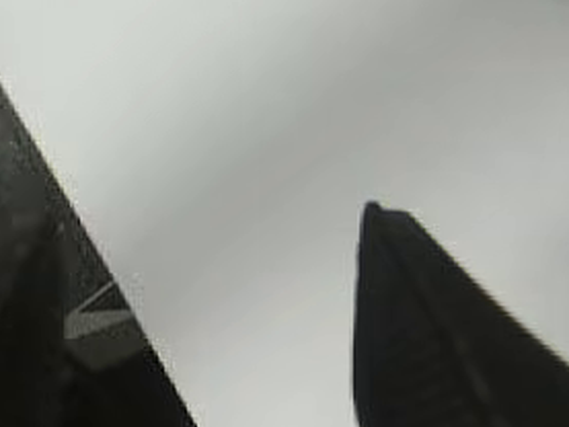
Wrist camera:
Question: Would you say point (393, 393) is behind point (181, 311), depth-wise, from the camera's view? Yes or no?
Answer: no

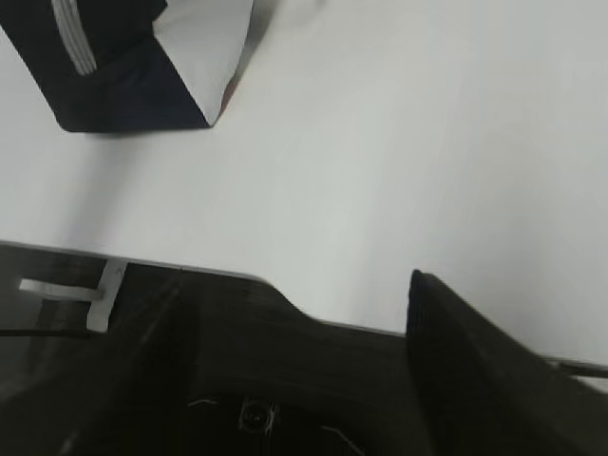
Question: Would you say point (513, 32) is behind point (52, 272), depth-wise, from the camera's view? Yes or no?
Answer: no

